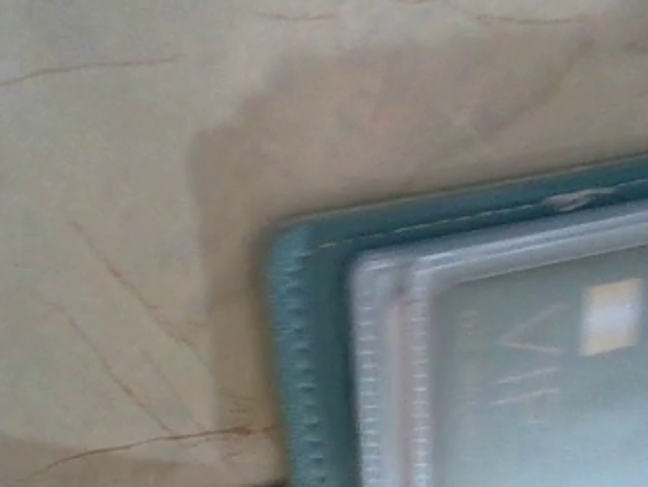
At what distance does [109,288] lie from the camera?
9.3 centimetres

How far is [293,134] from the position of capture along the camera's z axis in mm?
94

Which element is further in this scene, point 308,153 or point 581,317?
point 581,317

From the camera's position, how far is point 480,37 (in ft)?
0.32

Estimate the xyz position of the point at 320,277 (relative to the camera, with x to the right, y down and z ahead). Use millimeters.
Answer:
(-1, 5, 101)

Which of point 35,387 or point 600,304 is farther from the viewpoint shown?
point 600,304

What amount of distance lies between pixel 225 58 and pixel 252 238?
22mm

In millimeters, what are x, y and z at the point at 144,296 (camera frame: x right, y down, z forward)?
(-23, 7, 95)

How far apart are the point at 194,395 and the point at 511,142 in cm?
5.5

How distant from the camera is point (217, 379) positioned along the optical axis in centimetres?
10.2

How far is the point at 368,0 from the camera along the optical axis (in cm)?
9.1

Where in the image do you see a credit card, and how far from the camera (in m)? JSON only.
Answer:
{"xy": [565, 402], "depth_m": 0.120}

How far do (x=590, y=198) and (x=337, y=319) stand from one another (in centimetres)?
4.0

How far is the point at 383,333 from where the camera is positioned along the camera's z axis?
0.347 ft

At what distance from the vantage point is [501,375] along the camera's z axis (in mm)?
115

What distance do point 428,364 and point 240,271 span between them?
0.104 feet

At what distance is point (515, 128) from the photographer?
102 millimetres
